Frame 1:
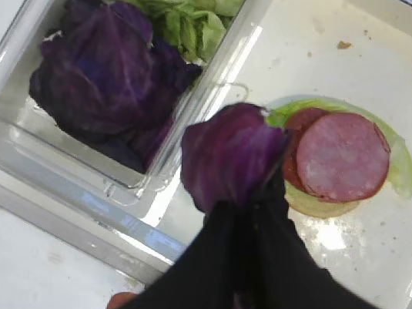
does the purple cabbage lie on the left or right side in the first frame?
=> left
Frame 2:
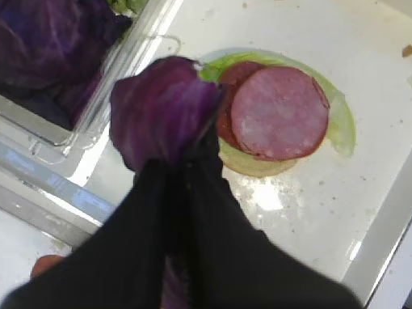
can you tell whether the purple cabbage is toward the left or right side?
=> left
